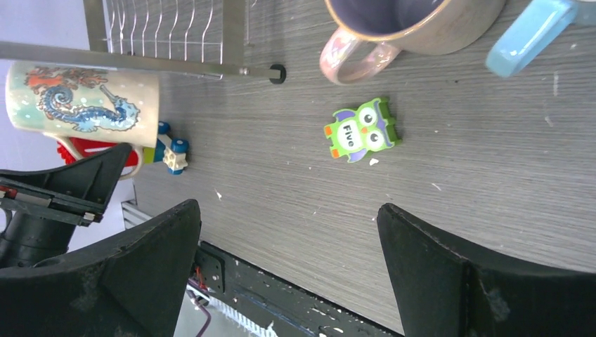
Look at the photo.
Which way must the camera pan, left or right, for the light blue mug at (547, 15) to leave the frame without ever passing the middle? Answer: left
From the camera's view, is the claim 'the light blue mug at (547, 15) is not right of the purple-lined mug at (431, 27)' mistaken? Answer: yes
